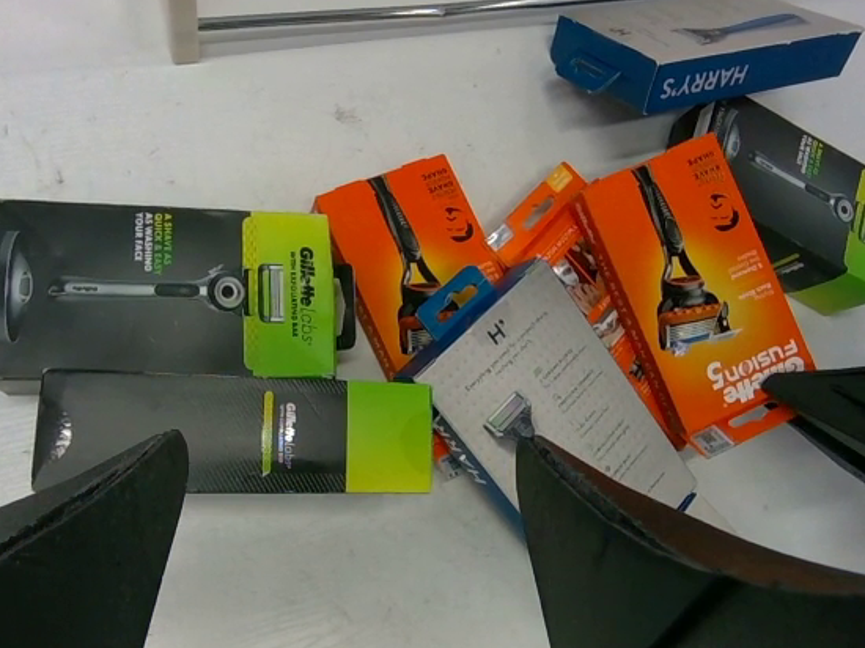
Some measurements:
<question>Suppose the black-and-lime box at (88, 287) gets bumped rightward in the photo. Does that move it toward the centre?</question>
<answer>yes</answer>
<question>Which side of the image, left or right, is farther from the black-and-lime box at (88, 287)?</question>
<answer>right</answer>
